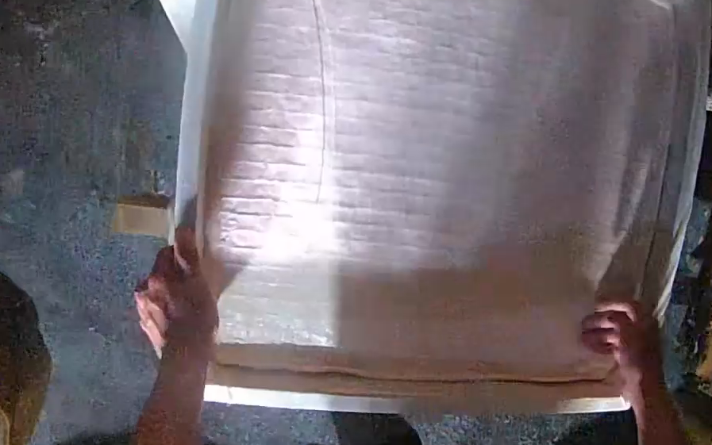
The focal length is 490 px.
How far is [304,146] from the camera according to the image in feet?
1.588

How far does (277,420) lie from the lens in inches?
44.90

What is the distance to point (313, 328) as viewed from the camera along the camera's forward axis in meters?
0.523

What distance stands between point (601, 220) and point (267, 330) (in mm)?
404

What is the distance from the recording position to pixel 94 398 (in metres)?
1.092

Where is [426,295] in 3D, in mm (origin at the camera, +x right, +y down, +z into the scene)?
(77, 79, 529)

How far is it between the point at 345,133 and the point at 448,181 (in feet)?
0.390

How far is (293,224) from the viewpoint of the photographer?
49.8 centimetres

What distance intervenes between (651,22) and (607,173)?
20.1 centimetres

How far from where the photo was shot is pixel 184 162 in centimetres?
43.0

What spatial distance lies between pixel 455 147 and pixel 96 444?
1.232 metres

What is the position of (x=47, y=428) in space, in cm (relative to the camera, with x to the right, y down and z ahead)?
(-87.0, 55.4, 108.1)

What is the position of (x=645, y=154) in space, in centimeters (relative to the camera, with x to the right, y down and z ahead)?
(34.6, -9.0, 51.3)

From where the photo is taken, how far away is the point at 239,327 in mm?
509

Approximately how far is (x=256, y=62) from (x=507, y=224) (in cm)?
31.4

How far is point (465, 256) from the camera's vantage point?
1.719ft

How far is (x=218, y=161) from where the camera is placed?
0.473m
